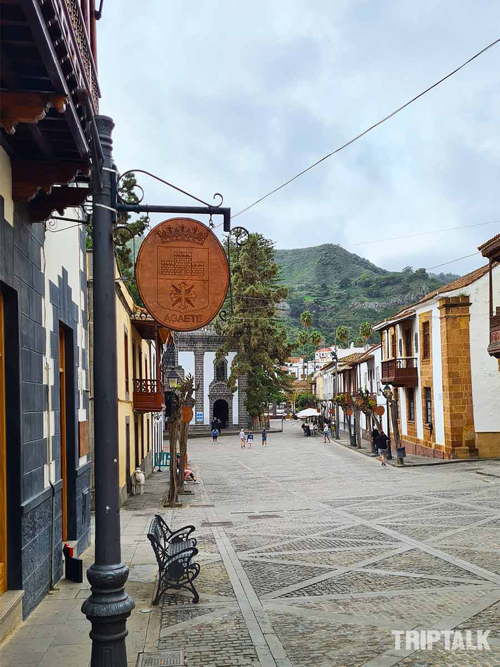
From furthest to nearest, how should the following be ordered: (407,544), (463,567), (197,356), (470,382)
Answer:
(197,356) → (470,382) → (407,544) → (463,567)

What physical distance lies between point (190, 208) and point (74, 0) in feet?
7.03

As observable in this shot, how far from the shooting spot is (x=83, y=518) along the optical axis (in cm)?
1112

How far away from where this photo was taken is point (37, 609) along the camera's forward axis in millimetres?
7836

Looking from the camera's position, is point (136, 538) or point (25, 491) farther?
point (136, 538)

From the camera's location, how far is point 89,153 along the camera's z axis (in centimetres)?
578

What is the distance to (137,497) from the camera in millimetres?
20984

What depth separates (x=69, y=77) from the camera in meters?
5.24

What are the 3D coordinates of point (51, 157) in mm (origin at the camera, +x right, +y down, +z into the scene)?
(-1911, -1696, 6746)

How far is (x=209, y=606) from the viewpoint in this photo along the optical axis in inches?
328

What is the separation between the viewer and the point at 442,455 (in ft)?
103

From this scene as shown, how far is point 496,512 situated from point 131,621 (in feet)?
34.1

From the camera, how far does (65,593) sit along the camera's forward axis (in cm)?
861

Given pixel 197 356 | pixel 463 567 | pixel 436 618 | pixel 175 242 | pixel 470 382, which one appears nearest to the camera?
pixel 175 242

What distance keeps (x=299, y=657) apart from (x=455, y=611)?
2.26m

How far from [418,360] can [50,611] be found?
29335 mm

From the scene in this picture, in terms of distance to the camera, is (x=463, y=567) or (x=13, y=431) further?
(x=463, y=567)

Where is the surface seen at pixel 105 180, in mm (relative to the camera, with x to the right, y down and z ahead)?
(-1104, -1164, 5336)

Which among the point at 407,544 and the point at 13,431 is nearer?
the point at 13,431

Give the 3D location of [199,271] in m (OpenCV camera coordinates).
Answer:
(-0.47, -0.57, 6.43)

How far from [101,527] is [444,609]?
4807mm

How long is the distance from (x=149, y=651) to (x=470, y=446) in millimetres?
25861

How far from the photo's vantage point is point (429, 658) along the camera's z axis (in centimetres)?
640
